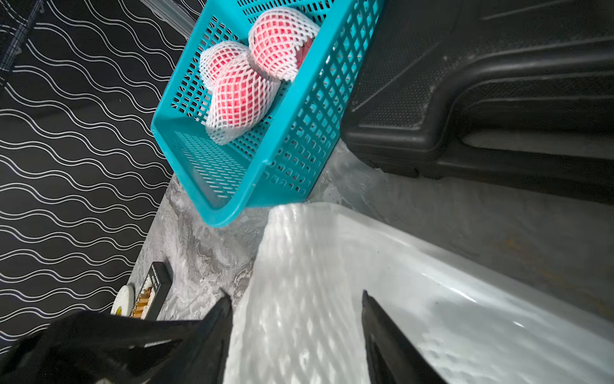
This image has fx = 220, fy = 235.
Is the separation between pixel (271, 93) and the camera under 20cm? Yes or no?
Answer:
no
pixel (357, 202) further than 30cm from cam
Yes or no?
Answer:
no
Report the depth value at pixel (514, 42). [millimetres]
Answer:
104
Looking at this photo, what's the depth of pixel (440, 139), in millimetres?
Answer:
122
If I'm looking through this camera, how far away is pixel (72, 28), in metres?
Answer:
0.414
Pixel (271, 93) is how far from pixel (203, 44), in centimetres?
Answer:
19.1
